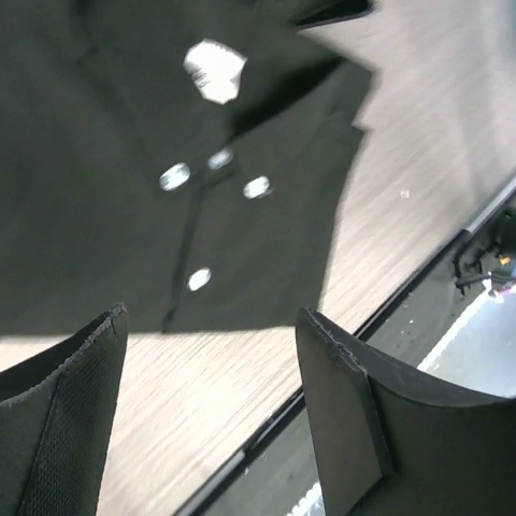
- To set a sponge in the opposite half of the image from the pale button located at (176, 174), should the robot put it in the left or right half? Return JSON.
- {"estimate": "right"}
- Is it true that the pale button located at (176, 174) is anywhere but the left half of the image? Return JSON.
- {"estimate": "no"}
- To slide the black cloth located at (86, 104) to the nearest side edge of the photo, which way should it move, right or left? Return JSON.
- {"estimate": "left"}
